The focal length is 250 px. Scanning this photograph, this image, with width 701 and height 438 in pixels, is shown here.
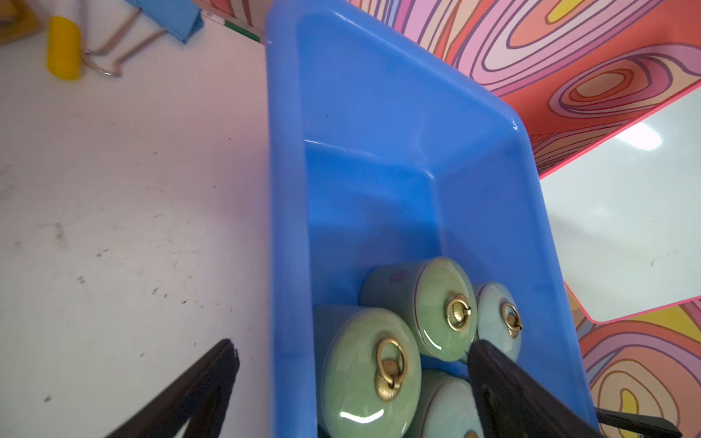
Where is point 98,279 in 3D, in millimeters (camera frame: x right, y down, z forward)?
(-166, 40, 161)

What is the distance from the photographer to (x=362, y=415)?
0.143 metres

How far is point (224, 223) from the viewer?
8.22 inches

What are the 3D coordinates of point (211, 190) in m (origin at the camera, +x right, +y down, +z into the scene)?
(-0.120, -0.020, 0.209)

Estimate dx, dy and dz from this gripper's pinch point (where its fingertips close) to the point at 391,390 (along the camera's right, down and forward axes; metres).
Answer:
(0.024, 0.050, 0.055)

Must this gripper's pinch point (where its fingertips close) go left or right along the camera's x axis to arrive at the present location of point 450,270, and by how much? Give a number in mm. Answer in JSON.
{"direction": "right", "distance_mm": 88}

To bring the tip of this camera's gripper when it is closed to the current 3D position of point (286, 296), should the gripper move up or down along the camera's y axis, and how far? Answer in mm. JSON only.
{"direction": "up", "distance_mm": 19}

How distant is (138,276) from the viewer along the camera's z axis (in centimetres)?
17.2

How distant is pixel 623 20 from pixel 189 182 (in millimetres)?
519

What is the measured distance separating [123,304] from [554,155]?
715mm

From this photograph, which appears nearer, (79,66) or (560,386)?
(79,66)

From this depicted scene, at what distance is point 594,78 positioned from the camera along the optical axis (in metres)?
0.380

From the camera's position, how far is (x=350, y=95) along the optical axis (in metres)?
0.221

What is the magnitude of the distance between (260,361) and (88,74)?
24.2 cm

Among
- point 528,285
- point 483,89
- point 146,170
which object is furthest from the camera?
point 528,285

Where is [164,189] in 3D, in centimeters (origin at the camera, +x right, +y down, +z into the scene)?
(-14.6, -1.9, 19.0)

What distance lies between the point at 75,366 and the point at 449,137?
35.8 centimetres

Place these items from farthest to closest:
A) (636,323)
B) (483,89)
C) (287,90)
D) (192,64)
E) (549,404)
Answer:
(636,323), (483,89), (192,64), (287,90), (549,404)

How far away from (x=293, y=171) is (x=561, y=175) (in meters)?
0.405

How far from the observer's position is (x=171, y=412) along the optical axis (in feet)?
0.208

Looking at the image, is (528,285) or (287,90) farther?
(528,285)

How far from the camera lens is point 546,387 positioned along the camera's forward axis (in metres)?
0.251

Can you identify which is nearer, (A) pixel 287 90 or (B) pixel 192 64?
(A) pixel 287 90

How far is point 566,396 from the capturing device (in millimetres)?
240

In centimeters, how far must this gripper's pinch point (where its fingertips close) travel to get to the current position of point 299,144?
9.1

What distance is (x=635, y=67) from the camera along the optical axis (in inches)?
14.32

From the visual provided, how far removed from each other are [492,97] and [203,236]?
30.7 centimetres
